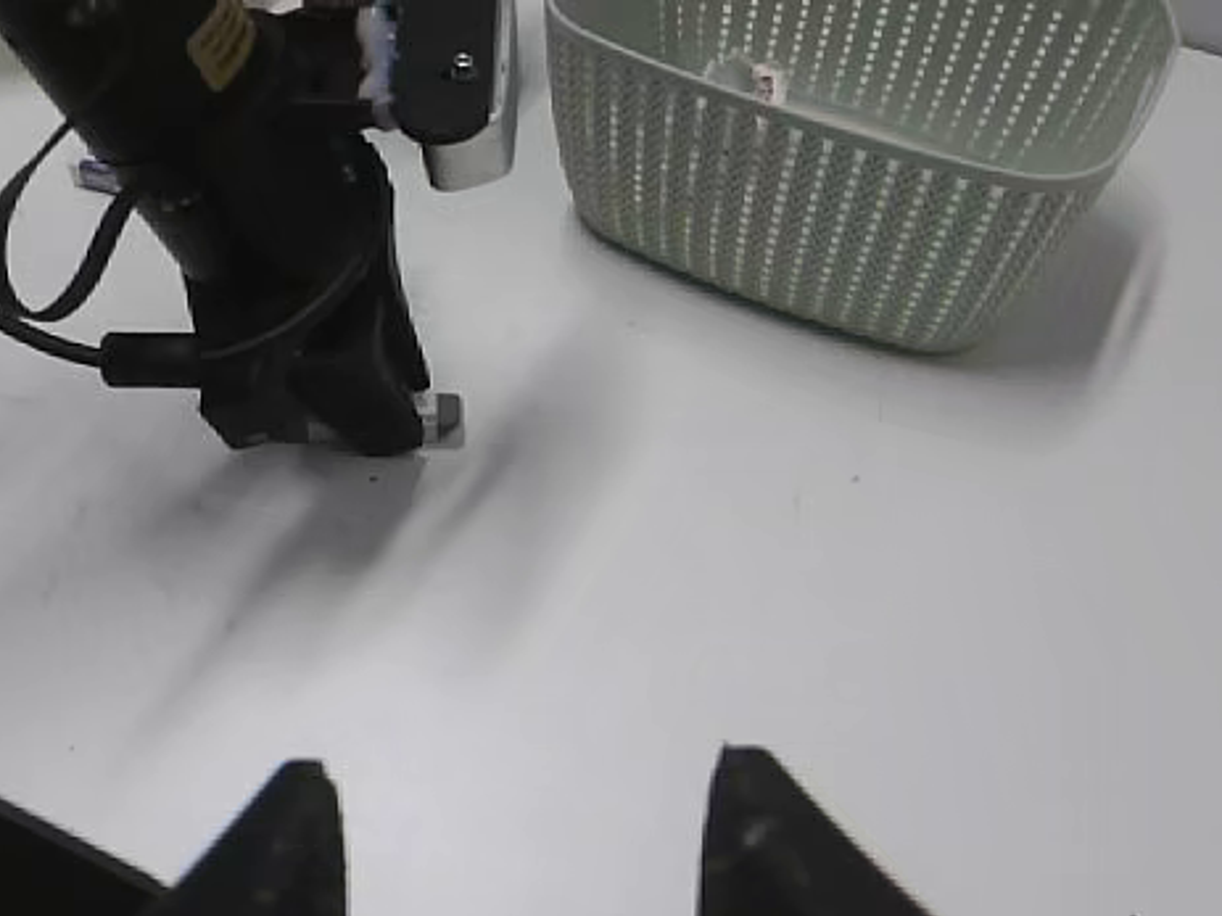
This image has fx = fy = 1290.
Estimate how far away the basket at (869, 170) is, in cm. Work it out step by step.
True span ≈ 18.8 cm
Edges: (568, 175), (1109, 175)
Span in the image = 1109 - 568 = 541 px
Distance = focal length × true span / span in the image = 1290 × 18.8 / 541 = 44.8 cm
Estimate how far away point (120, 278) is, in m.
0.486
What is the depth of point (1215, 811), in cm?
37.1
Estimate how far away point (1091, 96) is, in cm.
49.0
